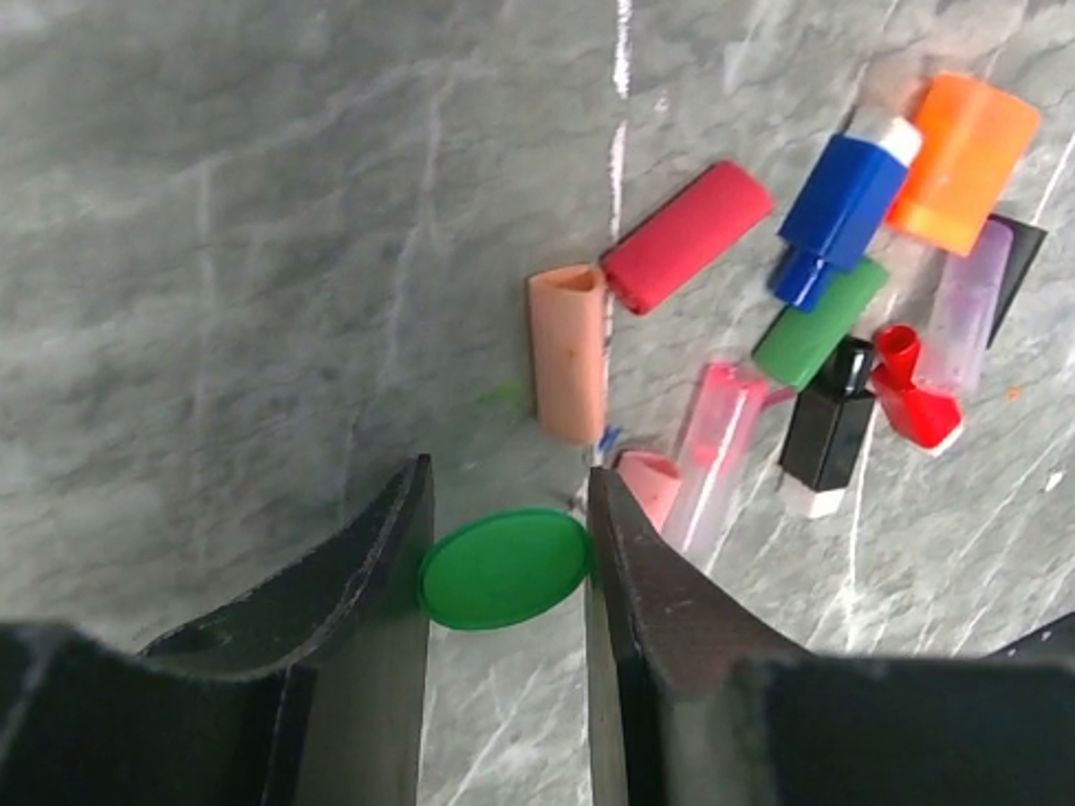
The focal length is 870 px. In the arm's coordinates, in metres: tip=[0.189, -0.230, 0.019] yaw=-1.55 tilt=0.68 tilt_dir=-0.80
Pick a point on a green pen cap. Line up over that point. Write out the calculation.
Green pen cap: pixel (505, 569)
Where the gripper would land: (488, 455)
Gap right in the image ≈ -0.012 m
Gap up in the image ≈ -0.002 m
Image right, in the arm's axes = (cos(yaw), sin(yaw)) = (cos(-1.55), sin(-1.55)) = (0.021, -1.000)
Image up, in the arm's axes = (-sin(yaw), cos(yaw)) = (1.000, 0.021)
Move = gap right · image right + gap up · image up = -0.012 · (0.021, -1.000) + (-0.002) · (1.000, 0.021) = (-0.002, 0.012) m
Target = tip + move = (0.189, -0.230) + (-0.002, 0.012) = (0.187, -0.218) m
Distance to move = √((-0.002)² + 0.012²) = 0.012 m
Already lined up (within 0.02 m)? 0.012 < 0.02, so yes
